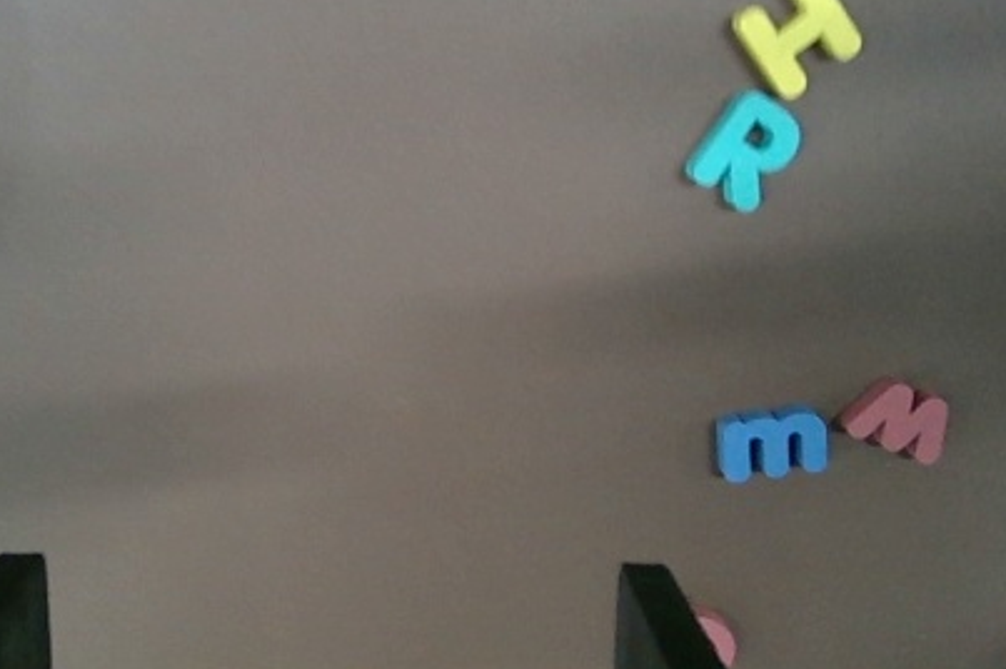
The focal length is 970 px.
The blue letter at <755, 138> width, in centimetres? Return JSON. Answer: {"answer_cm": 2.5}
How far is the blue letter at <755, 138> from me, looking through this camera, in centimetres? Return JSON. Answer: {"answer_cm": 31.8}
